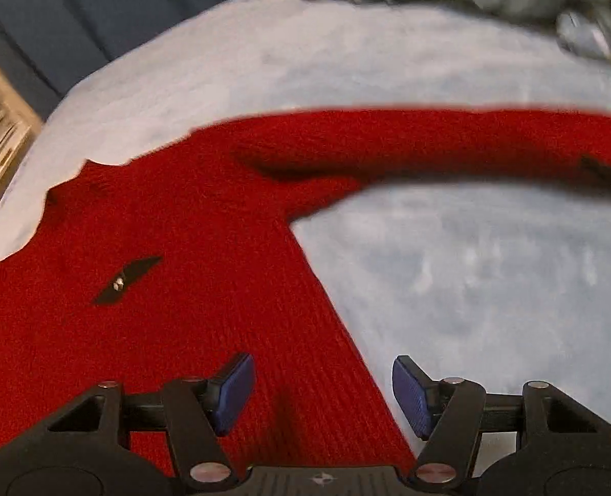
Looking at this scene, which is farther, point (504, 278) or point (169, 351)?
point (169, 351)

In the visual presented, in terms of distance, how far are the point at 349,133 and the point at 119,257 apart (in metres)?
0.215

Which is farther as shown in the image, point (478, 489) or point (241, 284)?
point (241, 284)

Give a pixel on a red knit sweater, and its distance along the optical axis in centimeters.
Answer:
(164, 246), 29.3 centimeters

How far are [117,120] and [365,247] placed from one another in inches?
22.50

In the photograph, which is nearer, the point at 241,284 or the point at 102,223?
the point at 241,284

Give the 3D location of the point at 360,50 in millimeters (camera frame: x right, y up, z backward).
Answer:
(67, 257, -447)

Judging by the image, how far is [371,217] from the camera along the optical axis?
0.261 m

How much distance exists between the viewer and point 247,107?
0.432 meters

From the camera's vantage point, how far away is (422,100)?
330mm

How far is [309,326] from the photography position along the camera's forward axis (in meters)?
0.214

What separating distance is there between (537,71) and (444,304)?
0.950 ft

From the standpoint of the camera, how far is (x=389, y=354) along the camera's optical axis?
19.6 cm

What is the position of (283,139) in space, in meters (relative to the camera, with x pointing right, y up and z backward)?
(-0.018, 0.085, -0.293)

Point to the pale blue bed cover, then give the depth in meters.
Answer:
[532, 287], 0.188 meters

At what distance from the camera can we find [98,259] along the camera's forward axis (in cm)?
31.5

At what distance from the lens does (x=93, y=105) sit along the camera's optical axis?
780 mm

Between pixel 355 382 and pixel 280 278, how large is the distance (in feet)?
0.279

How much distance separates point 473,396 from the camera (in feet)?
0.272
